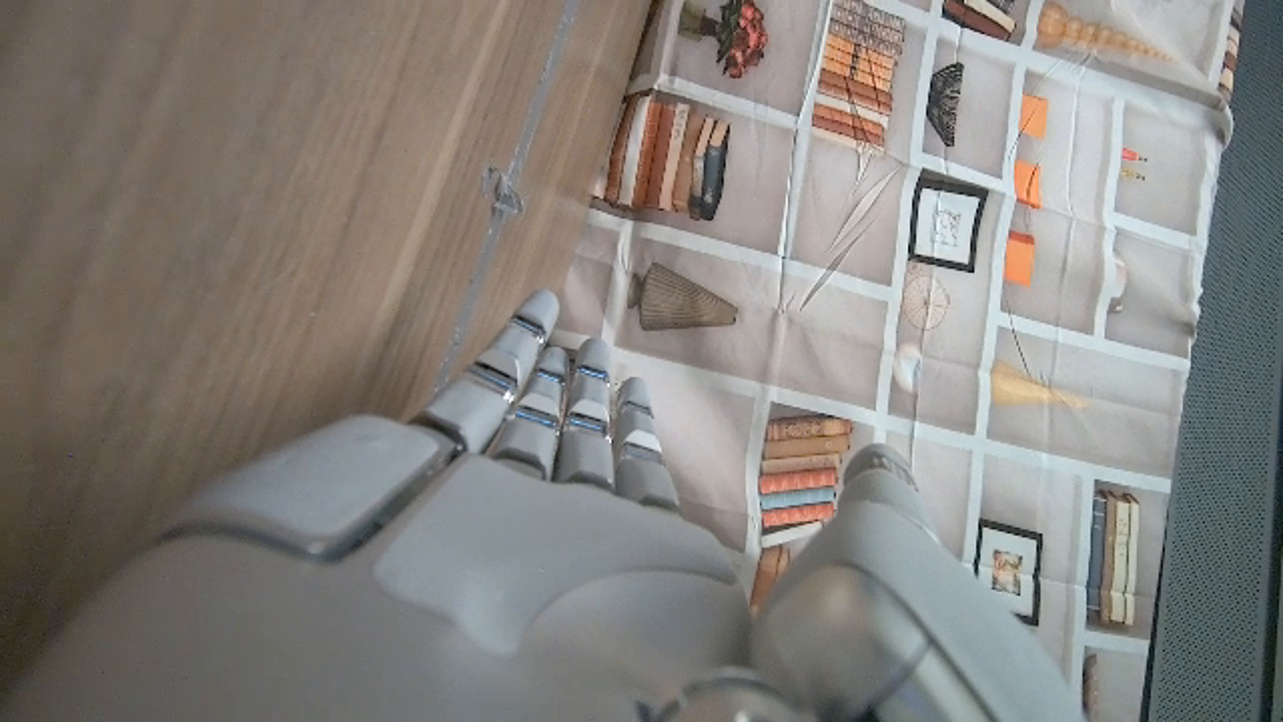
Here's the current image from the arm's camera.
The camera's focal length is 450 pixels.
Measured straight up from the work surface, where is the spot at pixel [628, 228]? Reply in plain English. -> Measured up from the work surface, the spot at pixel [628, 228] is at 55 millimeters.
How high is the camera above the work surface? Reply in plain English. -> The camera is 97 millimeters above the work surface.
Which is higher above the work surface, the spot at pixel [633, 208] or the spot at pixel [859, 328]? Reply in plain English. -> The one that's higher is the spot at pixel [859, 328].
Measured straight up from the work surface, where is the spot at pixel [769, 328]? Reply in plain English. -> Measured up from the work surface, the spot at pixel [769, 328] is at 257 millimeters.
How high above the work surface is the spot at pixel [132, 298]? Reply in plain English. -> Measured up from the work surface, the spot at pixel [132, 298] is at 0 millimeters.
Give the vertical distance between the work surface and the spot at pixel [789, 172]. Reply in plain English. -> Relative to the work surface, the height of the spot at pixel [789, 172] is 228 millimeters.
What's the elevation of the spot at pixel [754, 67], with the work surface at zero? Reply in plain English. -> The spot at pixel [754, 67] is 147 millimeters above the work surface.
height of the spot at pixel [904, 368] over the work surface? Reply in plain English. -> Relative to the work surface, the height of the spot at pixel [904, 368] is 441 millimeters.
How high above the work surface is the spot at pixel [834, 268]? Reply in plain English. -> Relative to the work surface, the height of the spot at pixel [834, 268] is 318 millimeters.
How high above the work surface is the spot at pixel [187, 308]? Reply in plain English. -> The spot at pixel [187, 308] is 0 millimeters above the work surface.
